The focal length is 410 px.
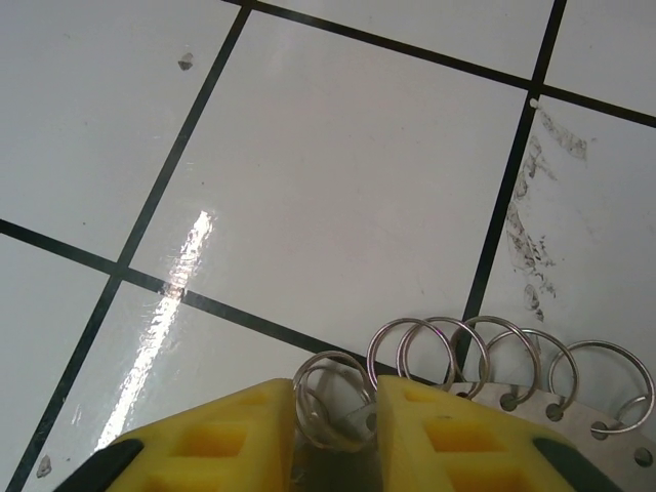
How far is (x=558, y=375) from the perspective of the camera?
0.358ft

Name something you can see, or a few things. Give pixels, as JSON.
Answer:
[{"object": "keyring", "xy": [507, 367]}]

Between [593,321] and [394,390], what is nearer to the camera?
[394,390]

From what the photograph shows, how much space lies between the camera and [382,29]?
5.31 inches

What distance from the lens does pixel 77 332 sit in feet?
0.377

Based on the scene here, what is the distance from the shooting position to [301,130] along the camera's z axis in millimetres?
127

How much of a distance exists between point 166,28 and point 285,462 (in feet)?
0.457

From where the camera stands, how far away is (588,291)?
0.114 meters

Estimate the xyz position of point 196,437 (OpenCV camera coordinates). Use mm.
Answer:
(-23, 32, 70)

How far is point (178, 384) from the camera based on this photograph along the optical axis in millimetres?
111

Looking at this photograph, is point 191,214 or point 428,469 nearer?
point 428,469

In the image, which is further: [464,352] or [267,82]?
[267,82]

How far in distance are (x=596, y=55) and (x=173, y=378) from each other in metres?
0.164

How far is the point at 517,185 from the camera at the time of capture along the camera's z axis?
121 millimetres

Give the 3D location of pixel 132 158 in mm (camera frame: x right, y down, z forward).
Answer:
(-61, -29, 127)

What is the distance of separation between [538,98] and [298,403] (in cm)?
11.8

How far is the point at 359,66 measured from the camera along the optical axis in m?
0.132

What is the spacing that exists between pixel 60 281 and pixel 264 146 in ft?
0.239
